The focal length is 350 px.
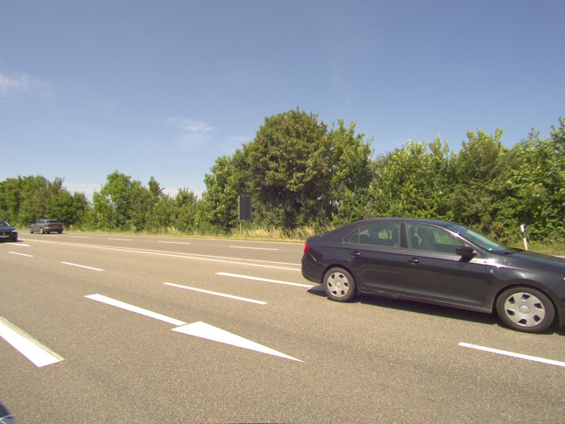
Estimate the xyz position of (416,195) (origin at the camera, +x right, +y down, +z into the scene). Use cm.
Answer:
(775, -94, 2108)

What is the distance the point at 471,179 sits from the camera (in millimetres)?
19516

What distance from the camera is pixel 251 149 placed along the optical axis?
86.1 ft

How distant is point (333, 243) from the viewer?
6.33 meters

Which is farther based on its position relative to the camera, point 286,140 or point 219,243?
point 286,140

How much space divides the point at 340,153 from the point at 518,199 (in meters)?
10.1

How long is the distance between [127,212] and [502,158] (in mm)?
34538

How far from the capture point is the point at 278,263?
1159 cm

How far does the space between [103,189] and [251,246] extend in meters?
29.7

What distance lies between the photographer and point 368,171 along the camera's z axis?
24785mm

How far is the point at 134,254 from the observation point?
1426 cm

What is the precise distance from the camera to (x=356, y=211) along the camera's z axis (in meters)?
22.5

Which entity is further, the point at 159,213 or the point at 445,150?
the point at 159,213

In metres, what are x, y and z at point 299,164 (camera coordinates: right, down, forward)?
(1.07, -2.99, 22.85)

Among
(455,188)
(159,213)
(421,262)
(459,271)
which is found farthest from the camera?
(159,213)

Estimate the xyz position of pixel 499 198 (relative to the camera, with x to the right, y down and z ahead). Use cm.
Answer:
(1082, -65, 1852)

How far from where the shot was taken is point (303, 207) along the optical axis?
80.7ft

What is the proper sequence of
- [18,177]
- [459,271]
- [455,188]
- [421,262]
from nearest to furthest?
[459,271] → [421,262] → [455,188] → [18,177]

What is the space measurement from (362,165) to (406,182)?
275 cm

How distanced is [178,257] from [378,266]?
9.21m

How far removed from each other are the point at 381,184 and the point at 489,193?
6.08 metres

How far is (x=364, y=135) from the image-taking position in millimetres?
26418

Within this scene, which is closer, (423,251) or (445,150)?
(423,251)
